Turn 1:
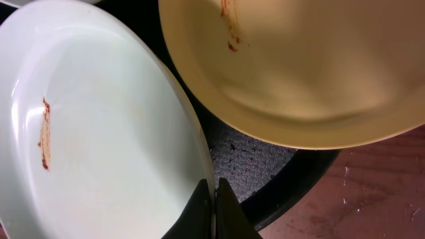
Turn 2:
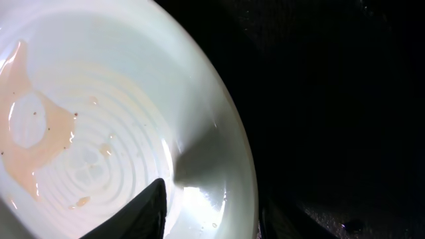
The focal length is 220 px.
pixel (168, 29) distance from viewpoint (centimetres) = 8.5
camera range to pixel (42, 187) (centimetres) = 13.0
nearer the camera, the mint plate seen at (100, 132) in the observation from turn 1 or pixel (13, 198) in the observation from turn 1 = mint plate seen at (100, 132) in the observation from turn 1
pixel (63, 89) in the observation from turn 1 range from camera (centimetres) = 13.4
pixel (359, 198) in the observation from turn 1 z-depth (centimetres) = 16.5
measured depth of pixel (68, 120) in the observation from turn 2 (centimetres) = 11.1
